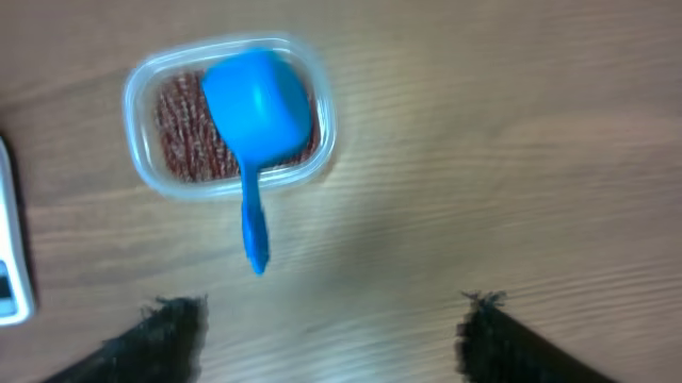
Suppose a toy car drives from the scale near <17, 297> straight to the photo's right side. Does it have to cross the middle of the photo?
yes
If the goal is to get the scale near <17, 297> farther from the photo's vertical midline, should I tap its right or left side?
right
